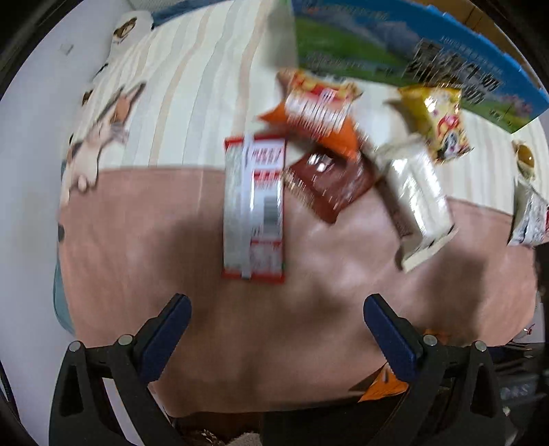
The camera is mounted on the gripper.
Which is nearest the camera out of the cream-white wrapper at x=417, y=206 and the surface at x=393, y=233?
Looks like the cream-white wrapper at x=417, y=206.
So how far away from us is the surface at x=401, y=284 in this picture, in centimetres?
The depth is 17.9 cm.
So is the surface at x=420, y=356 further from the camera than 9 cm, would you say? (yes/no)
No.
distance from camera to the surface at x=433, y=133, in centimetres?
It's 14.2 cm away.
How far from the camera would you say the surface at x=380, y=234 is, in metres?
Around 0.183 m.
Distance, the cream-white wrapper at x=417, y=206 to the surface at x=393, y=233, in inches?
Around 1.5 in.
